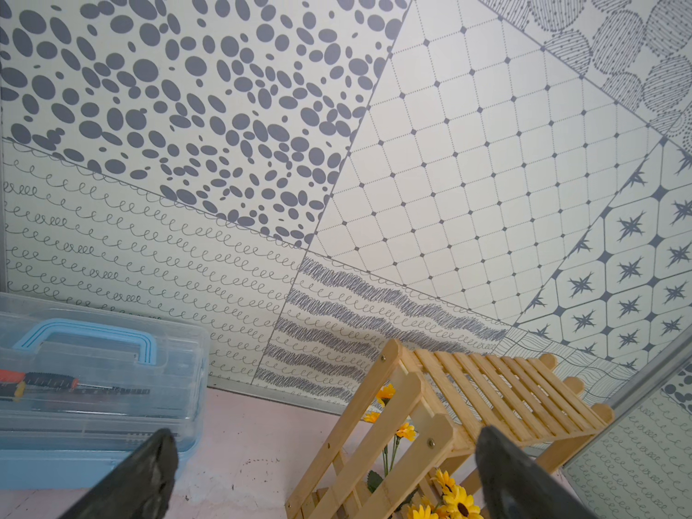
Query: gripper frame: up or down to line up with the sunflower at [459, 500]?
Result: down
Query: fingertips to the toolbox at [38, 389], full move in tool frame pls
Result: left 30.1 cm, down 16.3 cm, forward 17.4 cm
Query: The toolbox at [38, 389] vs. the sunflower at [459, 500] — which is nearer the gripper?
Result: the sunflower
